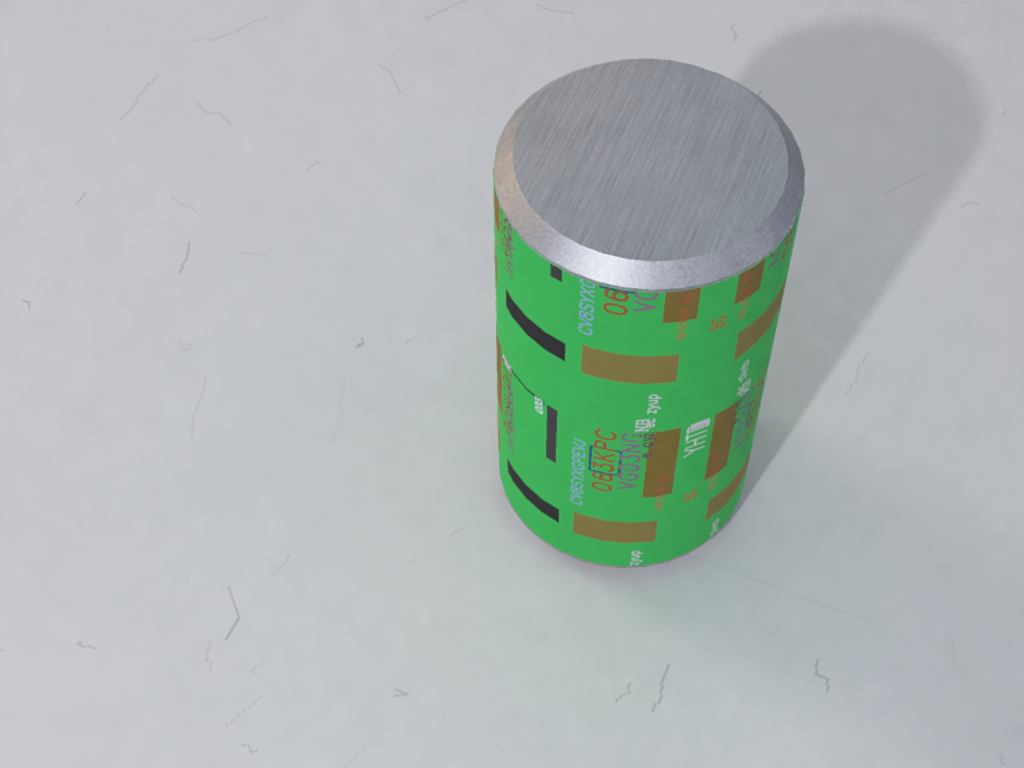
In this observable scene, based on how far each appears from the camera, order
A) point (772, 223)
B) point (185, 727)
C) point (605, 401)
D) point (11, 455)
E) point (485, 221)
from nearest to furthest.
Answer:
1. point (772, 223)
2. point (605, 401)
3. point (185, 727)
4. point (11, 455)
5. point (485, 221)

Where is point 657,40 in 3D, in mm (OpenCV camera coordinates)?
(48, -112, 546)

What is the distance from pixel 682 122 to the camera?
0.356 metres

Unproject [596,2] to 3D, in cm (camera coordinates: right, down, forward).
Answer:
(2.8, -12.7, 55.7)

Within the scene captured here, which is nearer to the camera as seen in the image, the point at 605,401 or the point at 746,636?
the point at 605,401

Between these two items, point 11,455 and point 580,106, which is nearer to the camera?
point 580,106

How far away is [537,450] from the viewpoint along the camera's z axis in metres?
0.400

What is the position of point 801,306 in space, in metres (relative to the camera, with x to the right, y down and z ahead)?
(0.084, -0.022, 0.482)

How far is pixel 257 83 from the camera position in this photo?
535 millimetres

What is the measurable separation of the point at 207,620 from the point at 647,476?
12.0cm

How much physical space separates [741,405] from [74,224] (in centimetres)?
22.4

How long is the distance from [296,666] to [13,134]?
0.210 m

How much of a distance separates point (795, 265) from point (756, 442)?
65mm

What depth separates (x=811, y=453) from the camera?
453mm

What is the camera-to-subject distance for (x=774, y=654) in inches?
16.45

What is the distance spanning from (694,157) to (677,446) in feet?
0.231

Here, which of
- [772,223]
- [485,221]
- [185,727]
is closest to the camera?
[772,223]

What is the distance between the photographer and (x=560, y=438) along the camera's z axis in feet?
1.274

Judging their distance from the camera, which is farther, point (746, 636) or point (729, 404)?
point (746, 636)

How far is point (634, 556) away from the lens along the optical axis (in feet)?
1.387

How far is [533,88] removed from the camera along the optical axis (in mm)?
534

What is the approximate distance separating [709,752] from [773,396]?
0.108 metres

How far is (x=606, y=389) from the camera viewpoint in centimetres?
36.5
